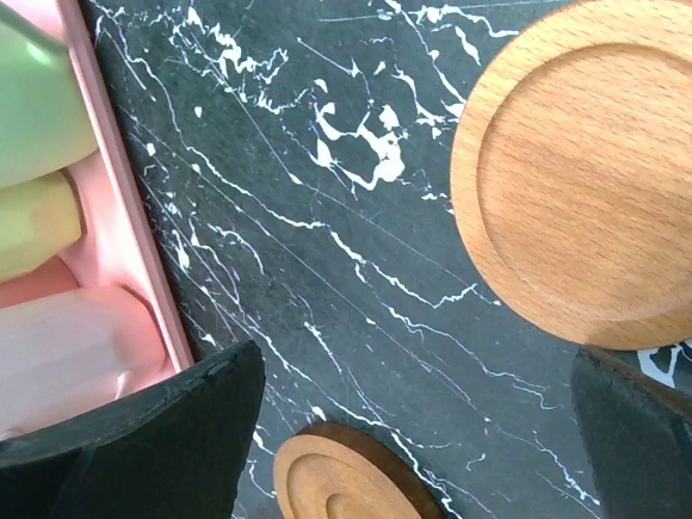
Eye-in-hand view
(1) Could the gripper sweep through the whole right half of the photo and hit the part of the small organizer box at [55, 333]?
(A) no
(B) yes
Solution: A
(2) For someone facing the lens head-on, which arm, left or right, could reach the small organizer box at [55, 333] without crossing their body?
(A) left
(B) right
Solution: B
